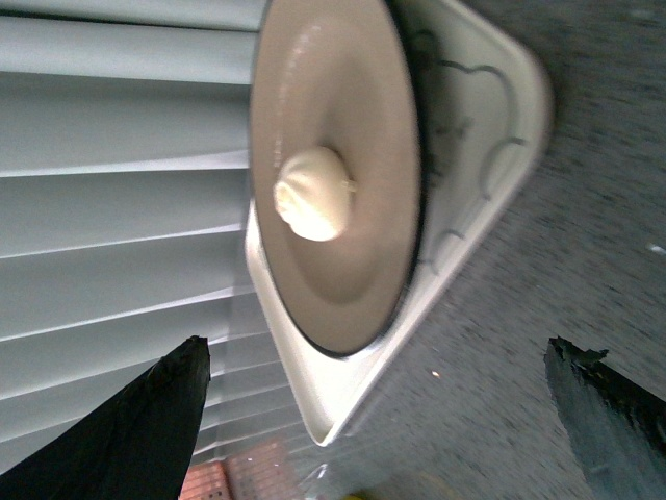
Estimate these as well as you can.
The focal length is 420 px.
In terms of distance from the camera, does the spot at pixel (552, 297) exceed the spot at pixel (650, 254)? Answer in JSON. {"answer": true}
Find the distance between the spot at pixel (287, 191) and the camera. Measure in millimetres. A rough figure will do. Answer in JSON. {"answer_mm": 248}
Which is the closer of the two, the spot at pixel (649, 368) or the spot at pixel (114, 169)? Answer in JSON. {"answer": "spot at pixel (649, 368)"}
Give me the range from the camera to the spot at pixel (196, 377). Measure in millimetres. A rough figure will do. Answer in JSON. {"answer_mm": 91}
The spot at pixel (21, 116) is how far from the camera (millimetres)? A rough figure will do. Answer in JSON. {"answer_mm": 411}
